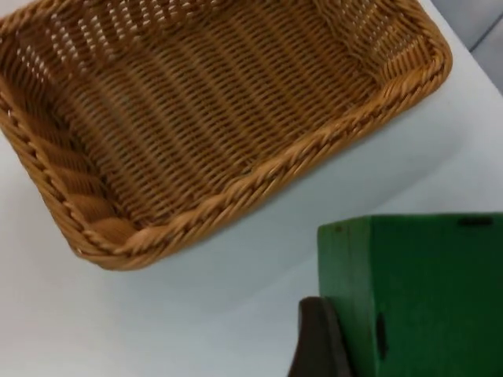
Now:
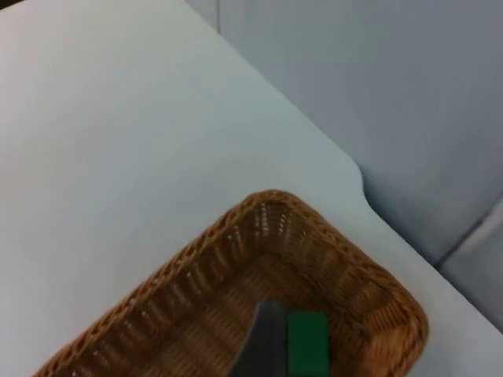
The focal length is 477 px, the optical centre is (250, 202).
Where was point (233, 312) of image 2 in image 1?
[238, 36]
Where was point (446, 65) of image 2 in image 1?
out of view
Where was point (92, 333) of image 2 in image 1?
out of view
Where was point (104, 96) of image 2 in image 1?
out of view
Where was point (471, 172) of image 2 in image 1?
out of view
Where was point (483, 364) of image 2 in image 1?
[492, 142]
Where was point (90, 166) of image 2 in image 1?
out of view
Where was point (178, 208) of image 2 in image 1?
out of view
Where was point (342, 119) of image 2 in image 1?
out of view
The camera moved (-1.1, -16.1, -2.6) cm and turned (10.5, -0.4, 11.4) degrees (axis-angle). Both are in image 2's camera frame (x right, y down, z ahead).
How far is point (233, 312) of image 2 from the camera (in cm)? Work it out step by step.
Match in image 1: (238, 36)
Lens distortion: small
With the camera's turn undone = (238, 36) rotated by (-10.5, 0.4, -11.4) degrees = (219, 134)
Parallax in y = 134 − 312 = -178 px
Pixels from centre = 134 − 202 = -68 px
Depth = (focal length × move down − pixels from centre × move ahead) / parallax = (477 × (-16.1) − (-68) × (-2.6)) / (-178) = (-7679.7 − 176.8) / (-178) = -7856.5 / (-178) = 44.1 cm
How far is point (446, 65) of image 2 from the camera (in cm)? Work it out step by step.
Match in image 1: out of view, so can't triangulate
Depth by eye ≈ 36.6 cm
